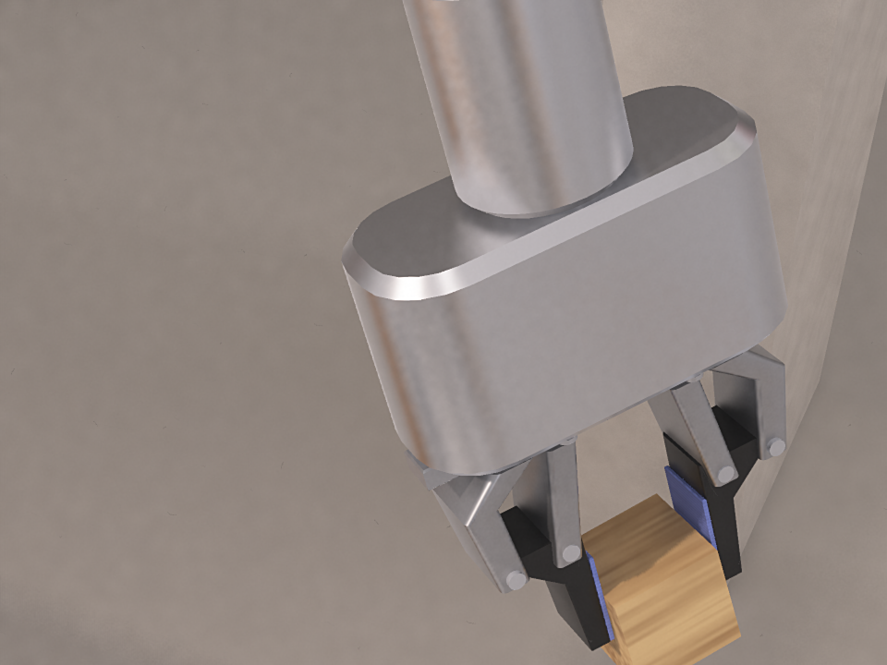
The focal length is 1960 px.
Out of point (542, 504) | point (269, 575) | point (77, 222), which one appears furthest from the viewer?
point (77, 222)

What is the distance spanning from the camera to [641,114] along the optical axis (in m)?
0.451

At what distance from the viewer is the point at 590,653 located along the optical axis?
171.9 centimetres

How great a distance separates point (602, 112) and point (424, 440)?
3.31 inches

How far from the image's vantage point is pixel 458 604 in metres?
1.756

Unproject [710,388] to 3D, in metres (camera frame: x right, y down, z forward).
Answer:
(0.222, 0.047, 1.636)

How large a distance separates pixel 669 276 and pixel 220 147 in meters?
1.876

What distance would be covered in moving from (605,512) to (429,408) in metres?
1.360

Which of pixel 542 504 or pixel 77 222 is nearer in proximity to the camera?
pixel 542 504

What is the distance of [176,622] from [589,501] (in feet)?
1.258

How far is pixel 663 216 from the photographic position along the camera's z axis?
1.403ft

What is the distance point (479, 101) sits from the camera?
407 millimetres

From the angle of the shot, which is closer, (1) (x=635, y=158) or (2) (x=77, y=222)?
(1) (x=635, y=158)

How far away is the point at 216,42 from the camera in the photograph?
8.021ft

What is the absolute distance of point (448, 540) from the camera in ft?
5.954

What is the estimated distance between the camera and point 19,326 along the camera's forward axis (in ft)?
6.628

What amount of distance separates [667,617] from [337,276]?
162.8 centimetres

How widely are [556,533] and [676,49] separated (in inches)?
40.55

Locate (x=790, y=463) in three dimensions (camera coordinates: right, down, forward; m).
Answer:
(0.338, 0.127, 1.912)

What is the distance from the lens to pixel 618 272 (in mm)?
429

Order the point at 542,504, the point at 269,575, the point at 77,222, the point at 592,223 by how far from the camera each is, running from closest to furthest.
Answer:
the point at 592,223 < the point at 542,504 < the point at 269,575 < the point at 77,222

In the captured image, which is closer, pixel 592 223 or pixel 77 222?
pixel 592 223

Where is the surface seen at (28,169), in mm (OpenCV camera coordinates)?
(-471, -185, 2227)
